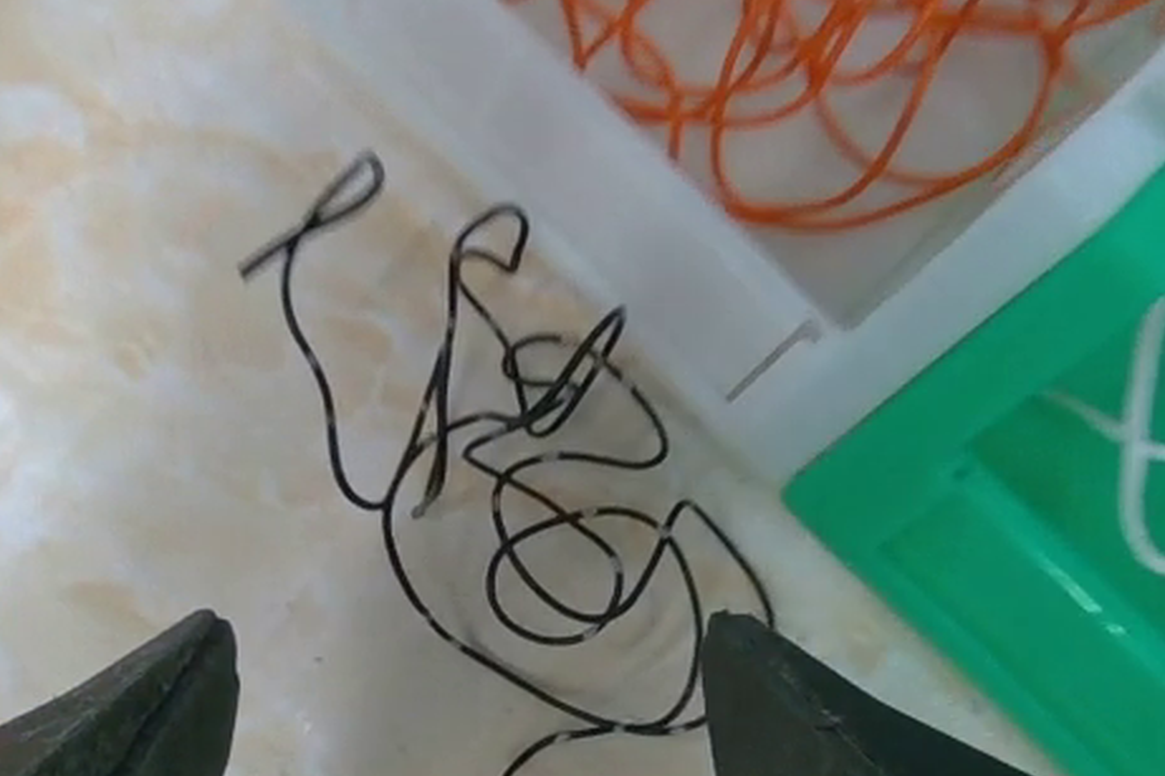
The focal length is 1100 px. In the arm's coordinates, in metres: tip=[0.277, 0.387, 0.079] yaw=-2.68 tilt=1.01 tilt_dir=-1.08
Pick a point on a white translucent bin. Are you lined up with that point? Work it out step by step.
White translucent bin: pixel (789, 324)
Going straight down, the gripper lands at: (490, 635)
Error right in the picture ≈ 0.046 m
Error up in the picture ≈ 0.047 m
Picture right, in the arm's axes = (cos(yaw), sin(yaw)) = (cos(-2.68), sin(-2.68)) = (-0.895, -0.445)
Picture up, in the arm's axes = (-sin(yaw), cos(yaw)) = (0.445, -0.895)
Move = error right × picture right + error up × picture up = 0.046 × (-0.895, -0.445) + 0.047 × (0.445, -0.895) = (-0.020, -0.063) m
New position = tip + move = (0.277, 0.387) + (-0.020, -0.063) = (0.257, 0.324) m
Distance to move = √((-0.020)² + (-0.063)²) = 0.066 m
Lined up (within 0.02 m)? 0.066 ≥ 0.02, so no
